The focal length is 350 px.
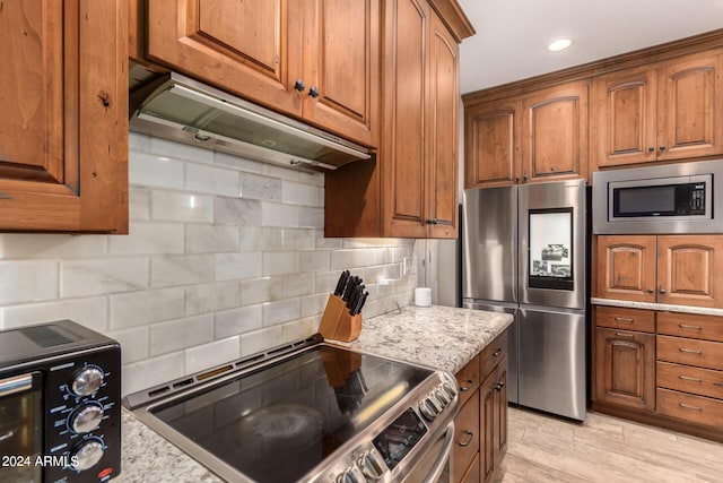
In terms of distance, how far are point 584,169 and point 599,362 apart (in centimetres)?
152

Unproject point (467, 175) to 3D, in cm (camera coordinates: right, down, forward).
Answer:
(100, -62, 330)

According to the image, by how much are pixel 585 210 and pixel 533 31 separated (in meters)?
1.33

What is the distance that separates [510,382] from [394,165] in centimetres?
232

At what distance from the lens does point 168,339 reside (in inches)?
41.1

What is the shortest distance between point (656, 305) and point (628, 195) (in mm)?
815

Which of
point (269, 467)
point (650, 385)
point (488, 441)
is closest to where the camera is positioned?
point (269, 467)

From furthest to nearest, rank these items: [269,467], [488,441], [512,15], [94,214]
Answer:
1. [512,15]
2. [488,441]
3. [269,467]
4. [94,214]

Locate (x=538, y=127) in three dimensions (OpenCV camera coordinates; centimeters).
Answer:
(152, -98, 298)

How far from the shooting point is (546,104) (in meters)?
2.94

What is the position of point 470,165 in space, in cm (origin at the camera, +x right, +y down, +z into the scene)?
(103, -71, 328)

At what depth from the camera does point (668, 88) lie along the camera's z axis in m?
2.50

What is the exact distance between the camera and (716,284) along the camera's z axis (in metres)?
2.29

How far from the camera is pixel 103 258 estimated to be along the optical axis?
0.90 metres

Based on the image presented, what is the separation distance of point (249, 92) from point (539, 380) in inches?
115

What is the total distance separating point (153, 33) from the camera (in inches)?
27.4

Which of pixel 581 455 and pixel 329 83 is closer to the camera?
pixel 329 83

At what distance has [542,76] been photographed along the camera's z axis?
9.57 ft

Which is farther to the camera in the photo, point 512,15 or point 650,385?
point 650,385

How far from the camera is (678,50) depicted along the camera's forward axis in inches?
96.7

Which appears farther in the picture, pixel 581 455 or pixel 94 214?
pixel 581 455

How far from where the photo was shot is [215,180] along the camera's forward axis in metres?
1.17

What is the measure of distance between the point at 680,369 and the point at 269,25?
3.23 metres
